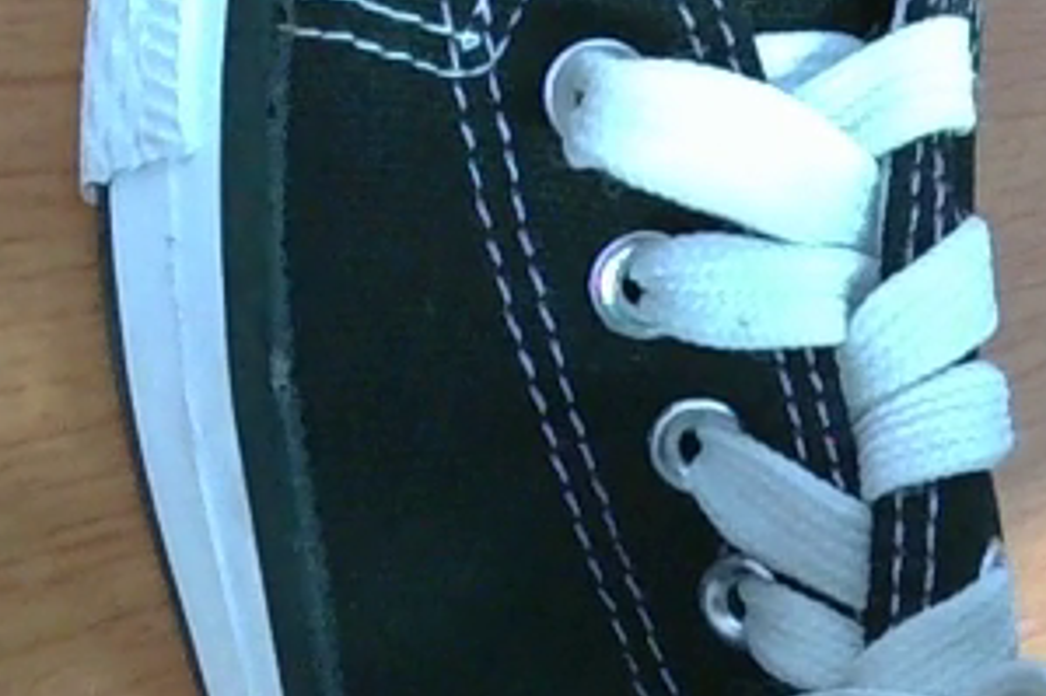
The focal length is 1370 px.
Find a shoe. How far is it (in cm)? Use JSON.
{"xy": [529, 82], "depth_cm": 11.6}
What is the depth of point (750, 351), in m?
0.121
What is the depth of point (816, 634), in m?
0.121
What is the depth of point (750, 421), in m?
0.124
